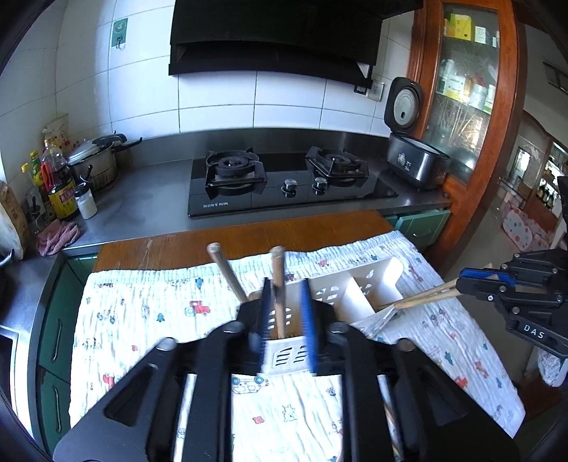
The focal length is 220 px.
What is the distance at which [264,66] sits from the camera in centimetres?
68.4

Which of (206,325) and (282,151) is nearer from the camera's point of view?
(206,325)

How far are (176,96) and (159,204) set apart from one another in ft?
1.600

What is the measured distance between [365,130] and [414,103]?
32.7cm

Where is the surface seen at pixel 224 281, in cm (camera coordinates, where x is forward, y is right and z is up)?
(37.9, -11.1, -9.4)

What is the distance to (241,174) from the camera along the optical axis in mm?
706

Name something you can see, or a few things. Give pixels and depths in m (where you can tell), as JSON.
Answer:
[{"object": "printed cloth", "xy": [142, 313], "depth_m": 0.298}, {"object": "holder", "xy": [356, 289], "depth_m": 0.246}, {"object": "gas stove", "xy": [284, 199], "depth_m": 0.655}, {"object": "chopstick", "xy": [277, 265]}, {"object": "wooden table", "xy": [249, 239], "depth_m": 0.482}]

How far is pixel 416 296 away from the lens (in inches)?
8.78

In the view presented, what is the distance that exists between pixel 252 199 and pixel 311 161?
0.383m

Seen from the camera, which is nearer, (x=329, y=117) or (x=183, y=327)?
(x=183, y=327)

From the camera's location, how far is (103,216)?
0.503m

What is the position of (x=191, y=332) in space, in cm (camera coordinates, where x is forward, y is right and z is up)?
(29.3, -14.8, -16.0)

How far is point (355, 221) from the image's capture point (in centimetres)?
57.8

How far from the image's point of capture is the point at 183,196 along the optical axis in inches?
24.43

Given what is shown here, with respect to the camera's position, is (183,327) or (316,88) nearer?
(183,327)

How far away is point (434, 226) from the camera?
2.779ft

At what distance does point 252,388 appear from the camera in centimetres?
23.8

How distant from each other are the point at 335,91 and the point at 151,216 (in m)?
0.946
